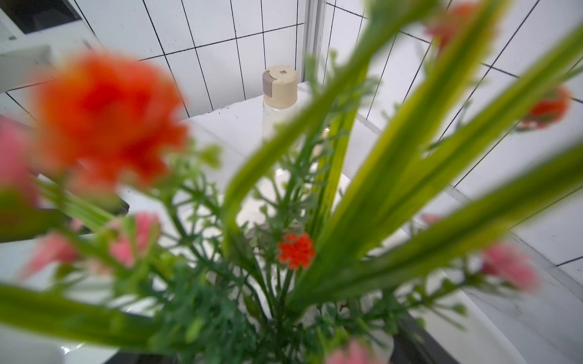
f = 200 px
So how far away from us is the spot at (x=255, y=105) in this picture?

17.2 inches

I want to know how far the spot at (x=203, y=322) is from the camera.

2.4 inches

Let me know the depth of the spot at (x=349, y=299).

3.0 inches

